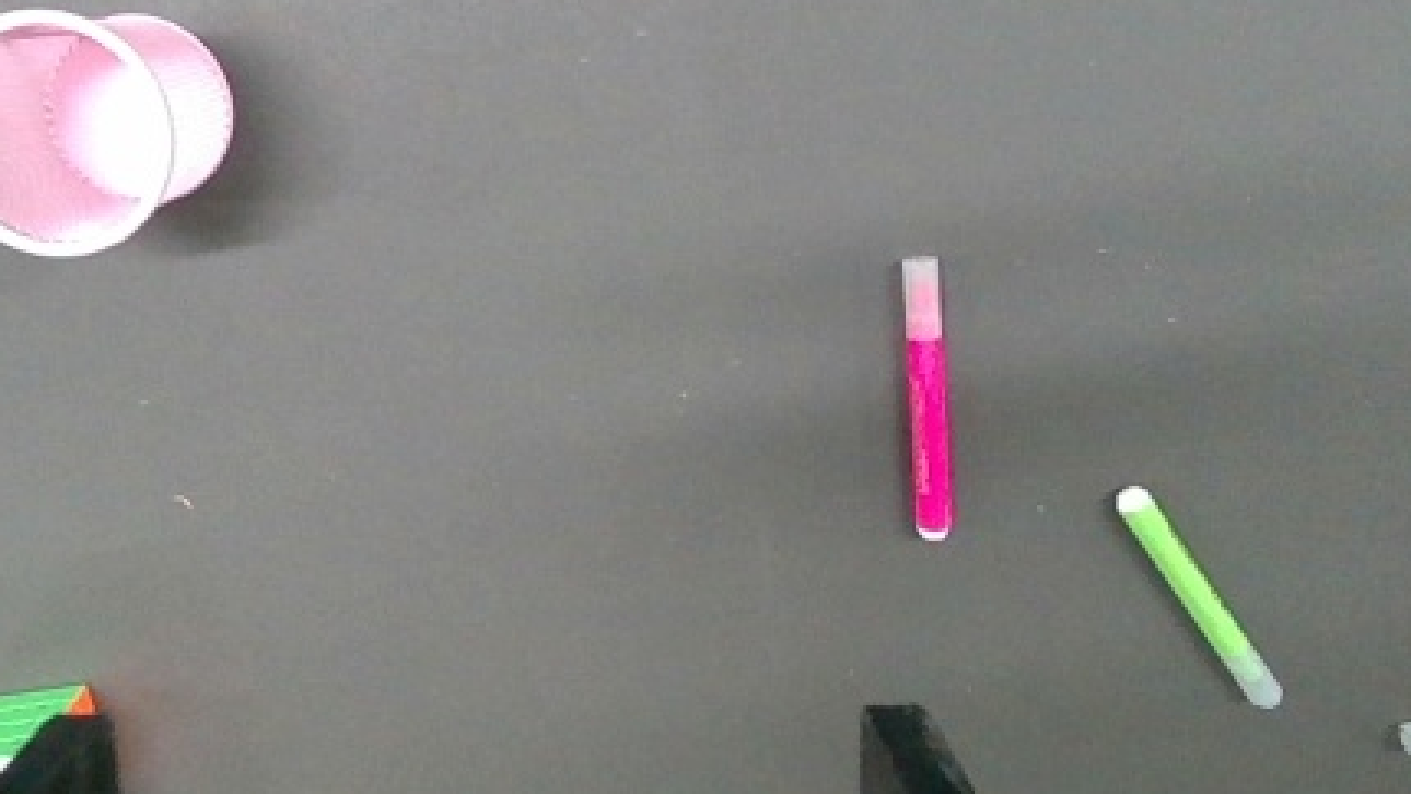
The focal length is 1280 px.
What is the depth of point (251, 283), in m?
0.576
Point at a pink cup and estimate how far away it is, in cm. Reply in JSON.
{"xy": [73, 132], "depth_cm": 54.9}
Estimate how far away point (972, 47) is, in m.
0.544
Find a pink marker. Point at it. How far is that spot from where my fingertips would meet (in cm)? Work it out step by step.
Where the fingertips would meet: at (494, 793), depth ≈ 16.4 cm
Pink marker: at (930, 401), depth ≈ 57.3 cm
Ahead = object depth - fingertip depth = 57.3 - 16.4 = 40.9 cm
Right of the fingertips ≈ 17.1 cm
Down from the fingertips ≈ -2.2 cm
Total distance = sqrt(ahead^2 + right^2 + down^2) = sqrt(40.9^2 + 17.1^2 + (-2.2)^2) = 44.4 cm
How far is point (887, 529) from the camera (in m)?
0.601
